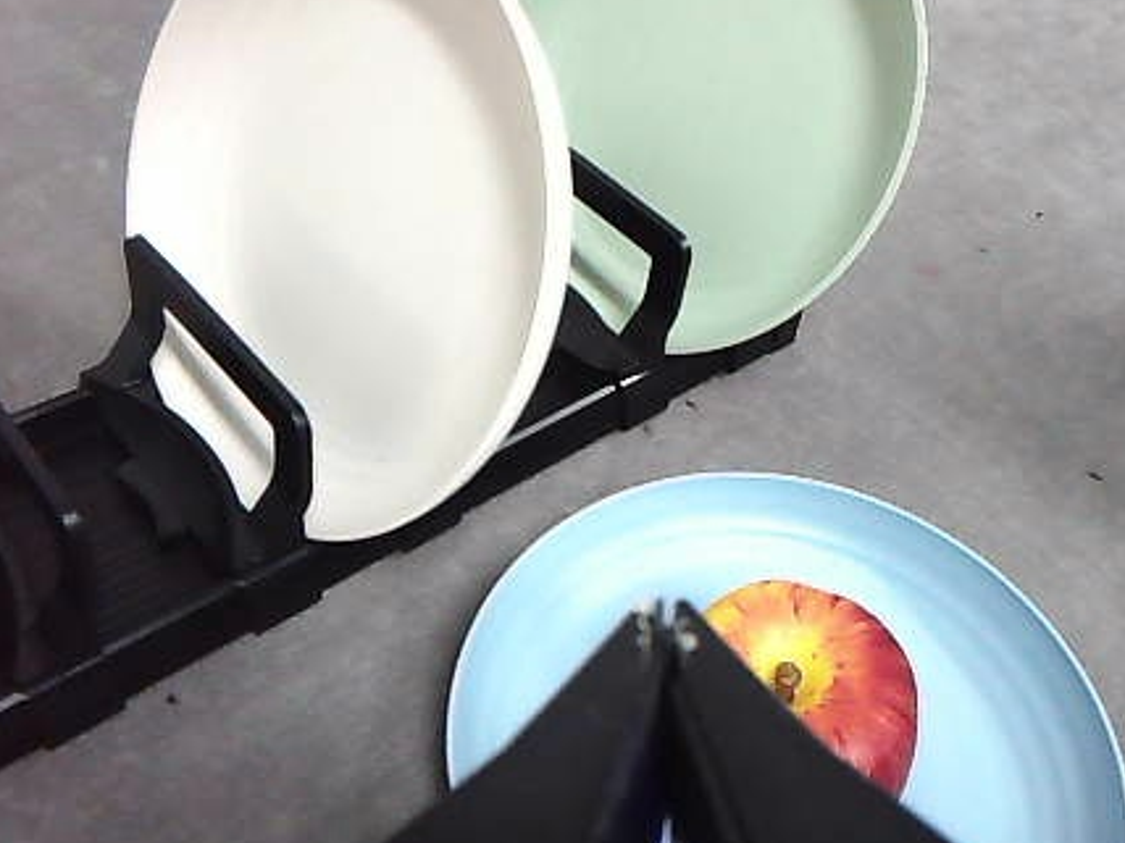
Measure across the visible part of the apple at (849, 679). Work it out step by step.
Physical span ≈ 6.8 cm
Endpoints: (753, 583), (913, 743)
Span in the image = √((913 − 753)² + (743 − 583)²) = 226 px
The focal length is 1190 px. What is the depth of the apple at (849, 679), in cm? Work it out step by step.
Depth = focal length × physical span ÷ span in the image = 1190 × 6.8 ÷ 226 = 35.8 cm
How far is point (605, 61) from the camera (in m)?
0.499
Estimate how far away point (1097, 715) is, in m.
0.366
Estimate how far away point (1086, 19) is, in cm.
79.4
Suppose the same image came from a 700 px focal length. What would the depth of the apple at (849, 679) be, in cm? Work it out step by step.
Depth = focal length × physical span ÷ span in the image = 700 × 6.8 ÷ 226 = 21.1 cm
